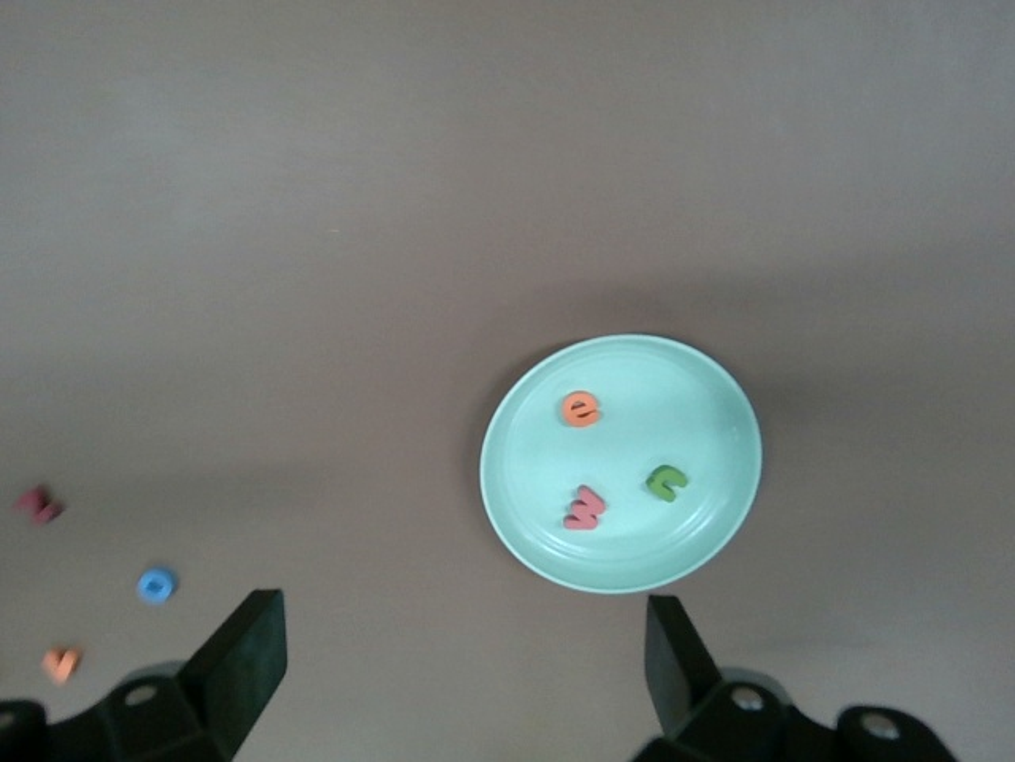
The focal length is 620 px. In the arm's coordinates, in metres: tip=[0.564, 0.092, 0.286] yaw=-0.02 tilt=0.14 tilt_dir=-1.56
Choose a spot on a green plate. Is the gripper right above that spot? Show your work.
Green plate: at (698, 413)
Going straight down, the gripper lands at: (490, 367)
Error right in the picture ≈ 0.148 m
Error up in the picture ≈ -0.035 m
Picture right, in the arm's axes = (cos(yaw), sin(yaw)) = (cos(-0.02), sin(-0.02)) = (1.000, -0.020)
Picture up, in the arm's axes = (-sin(yaw), cos(yaw)) = (0.020, 1.000)
Move = error right · picture right + error up · picture up = 0.148 · (1.000, -0.020) + (-0.035) · (0.020, 1.000) = (0.147, -0.038) m
Goal = tip + move = (0.564, 0.092) + (0.147, -0.038) = (0.711, 0.054) m
Length of the move = √(0.147² + (-0.038)²) = 0.152 m
Lined up (within 0.02 m)? 0.152 ≥ 0.02, so no
